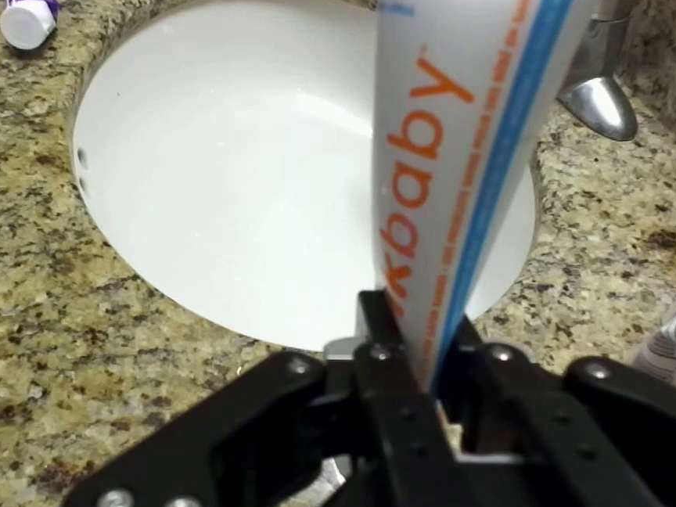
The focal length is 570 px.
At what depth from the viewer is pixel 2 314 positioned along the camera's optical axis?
0.296m

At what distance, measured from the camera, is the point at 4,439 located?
0.842 feet

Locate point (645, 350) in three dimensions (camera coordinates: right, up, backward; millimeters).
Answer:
(134, -42, -257)

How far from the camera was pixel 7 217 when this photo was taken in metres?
0.337

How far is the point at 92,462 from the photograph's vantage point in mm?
256

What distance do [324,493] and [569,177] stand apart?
293mm

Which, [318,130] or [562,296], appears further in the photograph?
[318,130]

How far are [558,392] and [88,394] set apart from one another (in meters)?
0.238

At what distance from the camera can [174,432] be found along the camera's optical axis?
0.096m

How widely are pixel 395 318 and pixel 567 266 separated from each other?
26.2 cm

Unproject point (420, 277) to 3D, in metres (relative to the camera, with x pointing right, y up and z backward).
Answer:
(0.019, -0.006, -0.134)

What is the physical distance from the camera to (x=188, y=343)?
302 millimetres

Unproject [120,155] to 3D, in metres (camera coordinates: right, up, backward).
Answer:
(-0.182, 0.082, -0.471)

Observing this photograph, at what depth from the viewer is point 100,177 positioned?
0.441 metres

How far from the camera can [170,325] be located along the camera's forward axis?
307 mm

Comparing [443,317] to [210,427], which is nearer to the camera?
[210,427]

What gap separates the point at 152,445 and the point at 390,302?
0.073 metres

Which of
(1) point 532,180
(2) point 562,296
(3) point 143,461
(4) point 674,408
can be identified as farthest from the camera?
(1) point 532,180

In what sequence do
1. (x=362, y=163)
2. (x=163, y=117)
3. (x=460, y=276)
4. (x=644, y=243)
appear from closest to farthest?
(x=460, y=276) < (x=644, y=243) < (x=163, y=117) < (x=362, y=163)

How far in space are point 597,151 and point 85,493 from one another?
0.453 m

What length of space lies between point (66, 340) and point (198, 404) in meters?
0.221

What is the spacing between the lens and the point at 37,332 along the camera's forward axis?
0.961 ft

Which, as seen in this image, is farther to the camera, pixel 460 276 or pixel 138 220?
pixel 138 220
